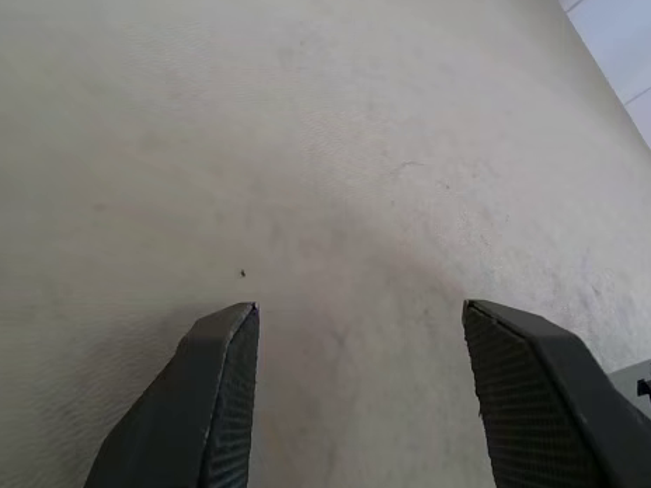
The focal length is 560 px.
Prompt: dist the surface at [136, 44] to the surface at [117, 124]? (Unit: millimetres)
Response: Somewhere around 28 mm.

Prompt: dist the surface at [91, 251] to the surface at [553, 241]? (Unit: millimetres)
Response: Somewhere around 208 mm.

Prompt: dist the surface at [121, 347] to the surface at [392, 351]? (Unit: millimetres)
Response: Somewhere around 67 mm.

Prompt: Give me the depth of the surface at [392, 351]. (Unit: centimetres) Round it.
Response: It's about 13 cm away.

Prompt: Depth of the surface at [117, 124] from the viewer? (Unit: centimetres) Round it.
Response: Somewhere near 11 cm.

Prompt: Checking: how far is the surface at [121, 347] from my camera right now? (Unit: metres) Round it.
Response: It's about 0.09 m away.

